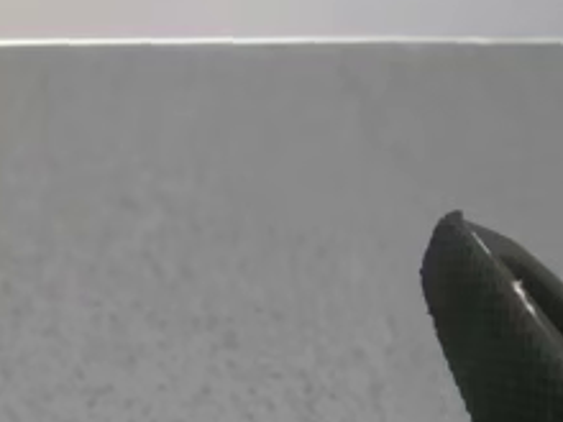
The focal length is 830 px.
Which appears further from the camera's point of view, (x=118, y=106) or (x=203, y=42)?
(x=203, y=42)

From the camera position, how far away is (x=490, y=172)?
685 millimetres

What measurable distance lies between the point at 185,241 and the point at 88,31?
0.927 feet

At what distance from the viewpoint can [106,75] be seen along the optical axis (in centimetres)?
70.1

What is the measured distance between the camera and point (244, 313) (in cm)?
50.7

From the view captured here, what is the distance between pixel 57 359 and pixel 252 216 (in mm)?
189

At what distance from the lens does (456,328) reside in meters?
0.126

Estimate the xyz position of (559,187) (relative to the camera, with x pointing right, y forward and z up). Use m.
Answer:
(0.196, 0.686, 0.015)

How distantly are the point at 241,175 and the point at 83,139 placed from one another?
12.1 cm

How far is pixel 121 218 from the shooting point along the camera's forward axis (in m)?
0.552

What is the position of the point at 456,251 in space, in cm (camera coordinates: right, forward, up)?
(2.3, 12.7, -0.6)

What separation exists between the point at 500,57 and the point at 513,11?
0.053m

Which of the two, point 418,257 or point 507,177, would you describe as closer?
point 418,257

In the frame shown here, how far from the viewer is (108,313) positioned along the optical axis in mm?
482

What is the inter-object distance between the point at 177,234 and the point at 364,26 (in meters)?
0.361

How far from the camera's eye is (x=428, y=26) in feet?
2.789

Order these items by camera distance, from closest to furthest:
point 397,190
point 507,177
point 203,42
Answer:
point 397,190, point 507,177, point 203,42

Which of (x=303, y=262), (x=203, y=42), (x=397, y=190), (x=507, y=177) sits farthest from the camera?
(x=203, y=42)

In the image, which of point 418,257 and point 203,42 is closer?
point 418,257

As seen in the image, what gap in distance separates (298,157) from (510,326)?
21.48 inches

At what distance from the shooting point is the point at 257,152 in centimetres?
64.9

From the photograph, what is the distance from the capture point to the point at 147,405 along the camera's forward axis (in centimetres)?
43.5

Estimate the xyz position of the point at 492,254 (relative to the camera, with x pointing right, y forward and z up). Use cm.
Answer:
(2.7, 11.9, -0.6)
